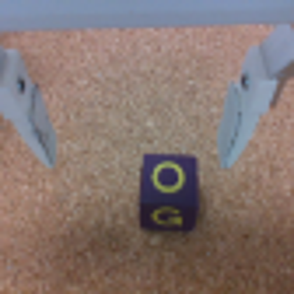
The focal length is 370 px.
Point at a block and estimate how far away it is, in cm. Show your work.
Position in the image: (166, 194)
Edges: (169, 155), (169, 229)
Apparent span = 229 - 155 = 74 px
Real span ≈ 4.5 cm
Depth = focal length * real span / apparent span = 370 * 4.5 / 74 = 22.5 cm
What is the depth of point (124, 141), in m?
0.284
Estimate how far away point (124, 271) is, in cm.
22.2
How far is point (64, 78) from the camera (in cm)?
33.0
